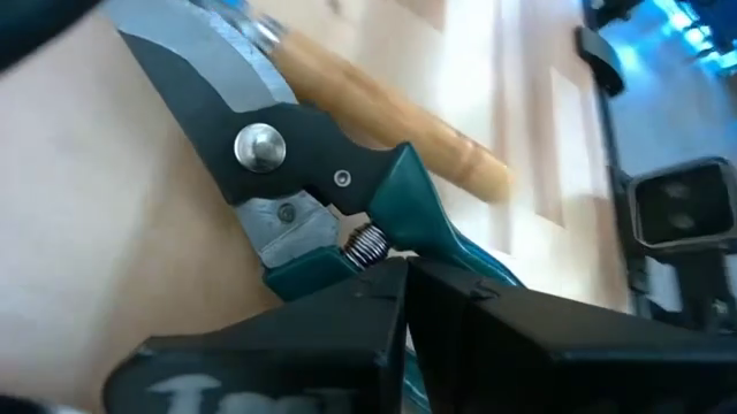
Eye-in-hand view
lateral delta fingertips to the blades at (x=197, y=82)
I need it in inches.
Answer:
1.9 left
